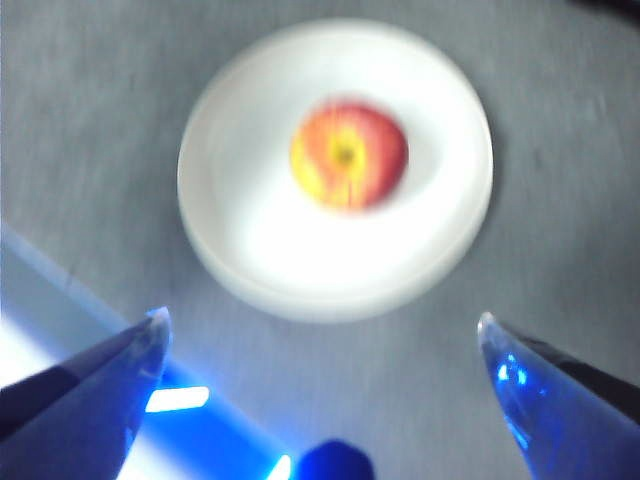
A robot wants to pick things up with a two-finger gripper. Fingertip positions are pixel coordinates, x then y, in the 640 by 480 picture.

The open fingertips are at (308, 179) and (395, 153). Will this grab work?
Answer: No

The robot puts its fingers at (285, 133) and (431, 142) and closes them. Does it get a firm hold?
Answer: Yes

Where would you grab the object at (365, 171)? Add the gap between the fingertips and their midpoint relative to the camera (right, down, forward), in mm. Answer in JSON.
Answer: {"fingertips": [[280, 188], [424, 143]], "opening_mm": 89, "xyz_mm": [14, -43, 269]}

